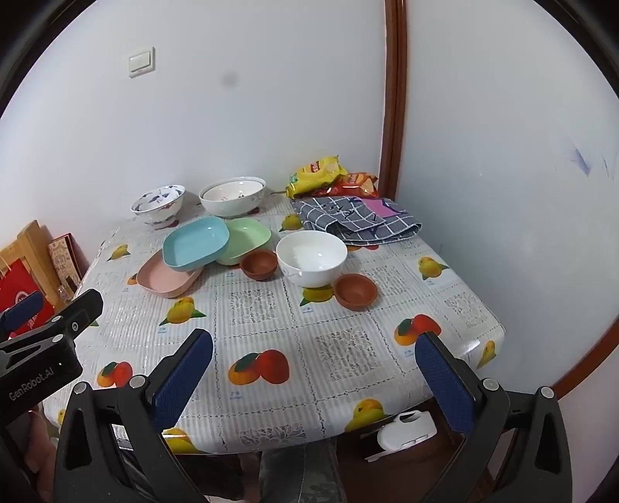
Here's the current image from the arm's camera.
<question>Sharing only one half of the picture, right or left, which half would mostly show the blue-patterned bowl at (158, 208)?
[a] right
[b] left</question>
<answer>b</answer>
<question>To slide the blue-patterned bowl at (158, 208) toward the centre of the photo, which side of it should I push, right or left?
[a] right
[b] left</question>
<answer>b</answer>
